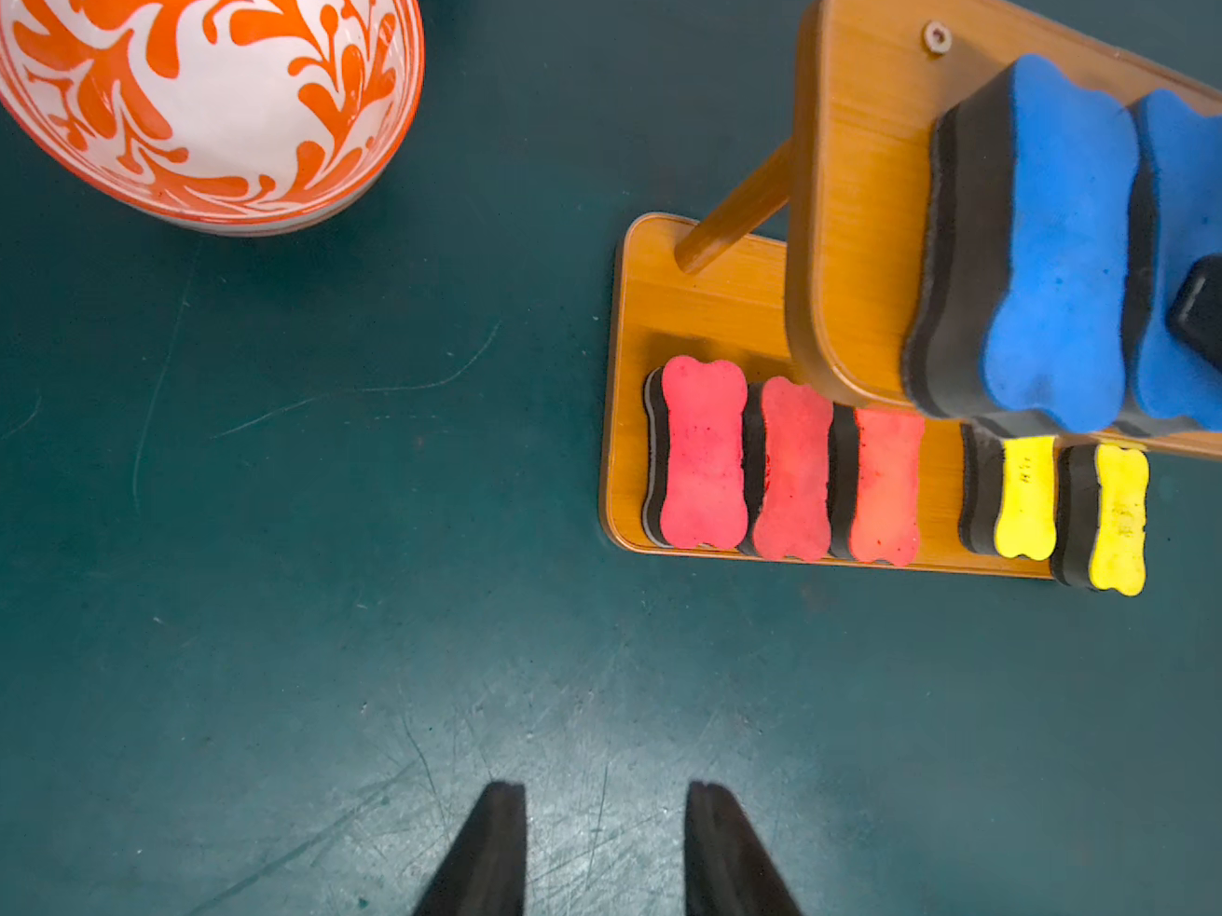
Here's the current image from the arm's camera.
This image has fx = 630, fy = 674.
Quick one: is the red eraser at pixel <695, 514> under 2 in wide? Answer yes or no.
yes
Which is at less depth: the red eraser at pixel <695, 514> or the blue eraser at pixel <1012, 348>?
the blue eraser
